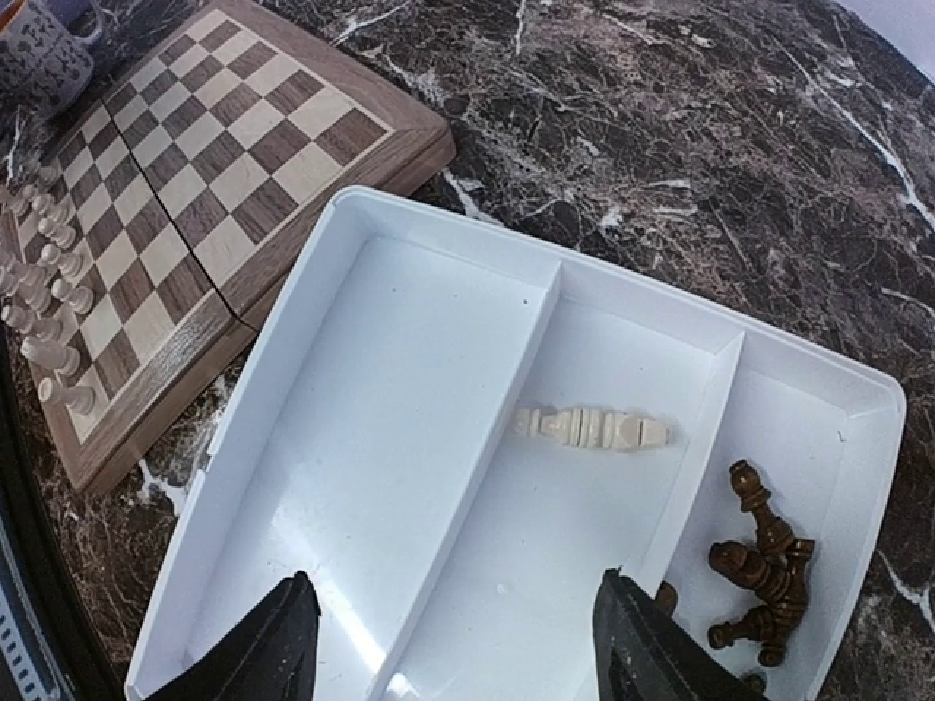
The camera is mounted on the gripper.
Q: If the hand keeps moving straight where it points, how far until the fingertips are level with the pale pawn near (79, 397)? Reply in plain English.
A: About 12.4 centimeters, forward only.
